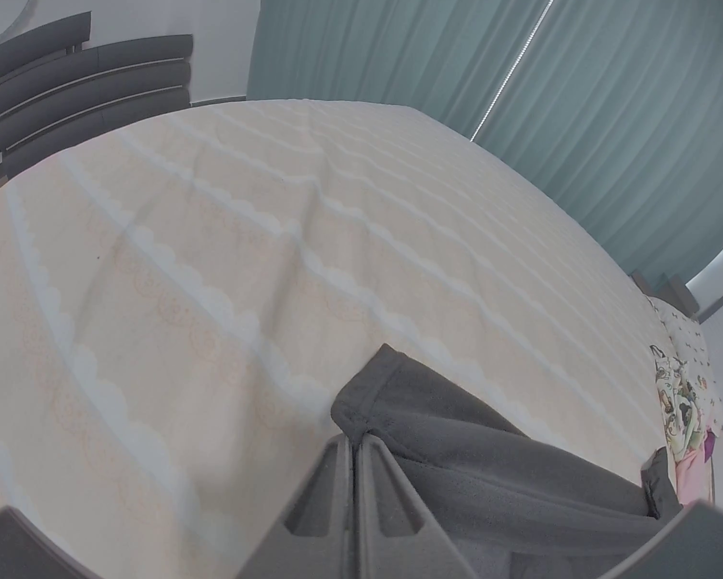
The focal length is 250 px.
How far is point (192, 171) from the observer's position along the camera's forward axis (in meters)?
0.206

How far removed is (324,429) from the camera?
0.367ft

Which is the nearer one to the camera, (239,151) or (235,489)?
(235,489)

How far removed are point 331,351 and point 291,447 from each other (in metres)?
0.058

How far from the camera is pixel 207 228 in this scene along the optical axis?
6.48 inches

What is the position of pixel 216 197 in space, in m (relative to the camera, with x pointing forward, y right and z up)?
(0.191, -0.124, 0.081)

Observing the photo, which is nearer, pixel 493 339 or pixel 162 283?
pixel 162 283

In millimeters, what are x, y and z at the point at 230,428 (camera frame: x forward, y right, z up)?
(95, -60, -63)

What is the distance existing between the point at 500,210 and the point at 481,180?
143 mm

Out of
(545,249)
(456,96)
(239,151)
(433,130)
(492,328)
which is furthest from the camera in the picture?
(456,96)

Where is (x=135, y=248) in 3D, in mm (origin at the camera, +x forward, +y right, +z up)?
(132, -153, 32)

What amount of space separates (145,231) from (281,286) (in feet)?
0.370

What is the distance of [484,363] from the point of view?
0.176m

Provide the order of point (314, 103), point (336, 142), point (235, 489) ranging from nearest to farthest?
point (235, 489) < point (336, 142) < point (314, 103)

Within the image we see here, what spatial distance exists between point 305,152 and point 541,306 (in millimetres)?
352

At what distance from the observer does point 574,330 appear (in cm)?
27.1

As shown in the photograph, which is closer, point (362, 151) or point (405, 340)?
point (405, 340)

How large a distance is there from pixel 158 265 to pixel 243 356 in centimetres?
8.7

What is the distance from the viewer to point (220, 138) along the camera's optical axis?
0.882 feet

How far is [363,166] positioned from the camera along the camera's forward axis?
326 millimetres

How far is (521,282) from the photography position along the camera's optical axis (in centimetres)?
28.2

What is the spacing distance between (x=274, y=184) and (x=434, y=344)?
0.207m

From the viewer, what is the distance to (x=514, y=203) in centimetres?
51.5
